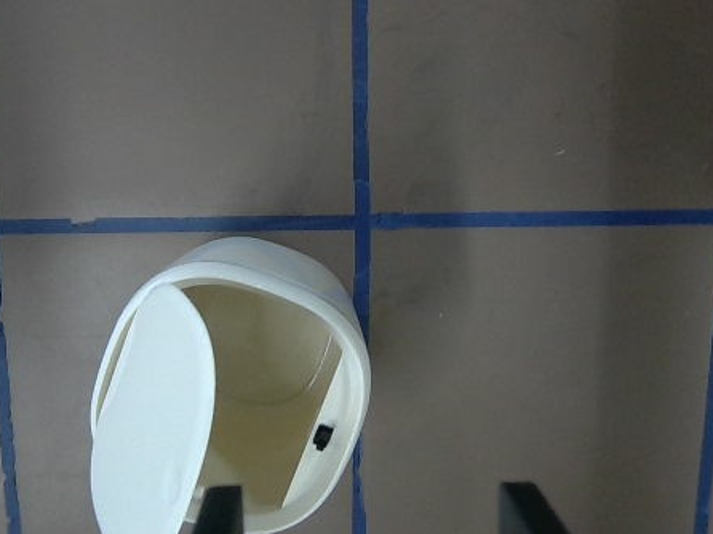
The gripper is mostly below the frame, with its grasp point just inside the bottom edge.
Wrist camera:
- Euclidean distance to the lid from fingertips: 0.17 m
